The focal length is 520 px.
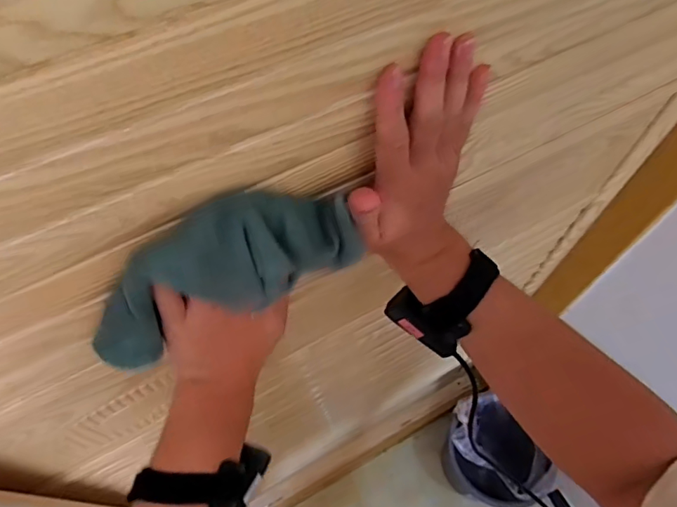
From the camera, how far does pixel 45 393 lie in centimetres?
39.8

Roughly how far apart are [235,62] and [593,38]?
0.963 feet

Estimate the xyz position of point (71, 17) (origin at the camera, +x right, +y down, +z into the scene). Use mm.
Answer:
(-96, -85, 187)

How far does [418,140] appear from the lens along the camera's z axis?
0.34m

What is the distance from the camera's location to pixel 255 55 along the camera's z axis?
0.797ft

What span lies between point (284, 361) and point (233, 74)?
1229 millimetres

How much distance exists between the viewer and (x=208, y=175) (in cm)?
29.0

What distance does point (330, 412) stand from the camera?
1430mm

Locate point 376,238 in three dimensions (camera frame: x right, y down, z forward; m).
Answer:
(0.027, -0.011, 0.377)

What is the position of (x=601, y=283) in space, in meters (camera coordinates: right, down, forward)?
(0.457, 0.052, 0.918)

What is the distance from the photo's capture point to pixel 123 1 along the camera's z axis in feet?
0.63

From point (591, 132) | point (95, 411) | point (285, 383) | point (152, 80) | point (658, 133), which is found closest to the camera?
point (152, 80)

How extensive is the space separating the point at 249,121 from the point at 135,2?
88 millimetres

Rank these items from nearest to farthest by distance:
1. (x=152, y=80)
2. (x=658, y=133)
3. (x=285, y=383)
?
(x=152, y=80), (x=658, y=133), (x=285, y=383)

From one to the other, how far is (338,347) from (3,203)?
1.22m

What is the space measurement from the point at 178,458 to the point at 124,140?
24.3 centimetres

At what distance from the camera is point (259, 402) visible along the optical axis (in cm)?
138.9

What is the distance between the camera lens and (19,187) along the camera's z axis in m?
0.23

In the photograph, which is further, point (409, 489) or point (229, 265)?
point (409, 489)

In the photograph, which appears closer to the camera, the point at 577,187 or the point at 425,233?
the point at 425,233

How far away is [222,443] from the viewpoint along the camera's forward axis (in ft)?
1.27

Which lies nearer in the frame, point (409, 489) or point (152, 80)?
point (152, 80)

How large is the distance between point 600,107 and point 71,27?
0.47 m
